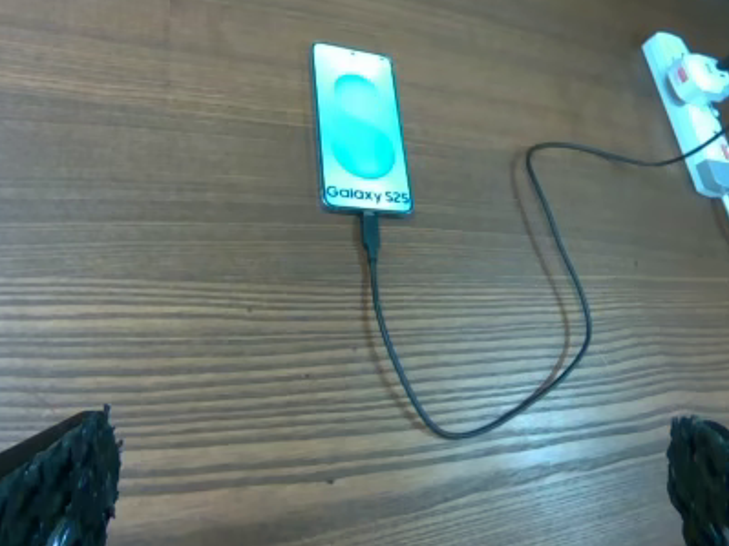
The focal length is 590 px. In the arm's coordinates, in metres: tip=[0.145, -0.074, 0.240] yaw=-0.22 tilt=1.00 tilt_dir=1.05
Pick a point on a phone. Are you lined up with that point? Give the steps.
Phone: at (364, 183)
Where the gripper would land if lowered vertically: (186, 508)
Error right in the picture ≈ 0.087 m
Error up in the picture ≈ 0.217 m
Picture right, in the arm's axes = (cos(yaw), sin(yaw)) = (cos(-0.22), sin(-0.22)) = (0.976, -0.218)
Picture up, in the arm's axes = (-sin(yaw), cos(yaw)) = (0.218, 0.976)
Move = error right * picture right + error up * picture up = 0.087 * (0.976, -0.218) + 0.217 * (0.218, 0.976) = (0.132, 0.193) m
Goal = tip + move = (0.145, -0.074) + (0.132, 0.193) = (0.277, 0.119) m
Length of the move = sqrt(0.132^2 + 0.193^2) = 0.234 m
Lined up (within 0.02 m)? 0.234 >= 0.02, so no
